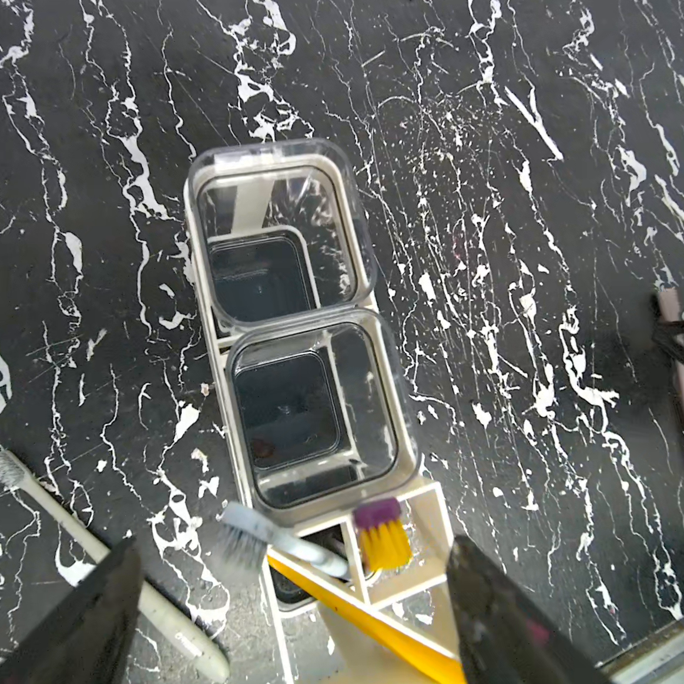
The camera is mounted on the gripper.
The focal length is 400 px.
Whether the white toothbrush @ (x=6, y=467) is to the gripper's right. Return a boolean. False
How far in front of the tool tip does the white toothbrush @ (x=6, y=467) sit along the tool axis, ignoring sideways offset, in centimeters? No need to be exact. Roughly 10 cm
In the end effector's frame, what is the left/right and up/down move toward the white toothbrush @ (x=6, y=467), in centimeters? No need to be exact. 16 cm to the left, 7 cm down
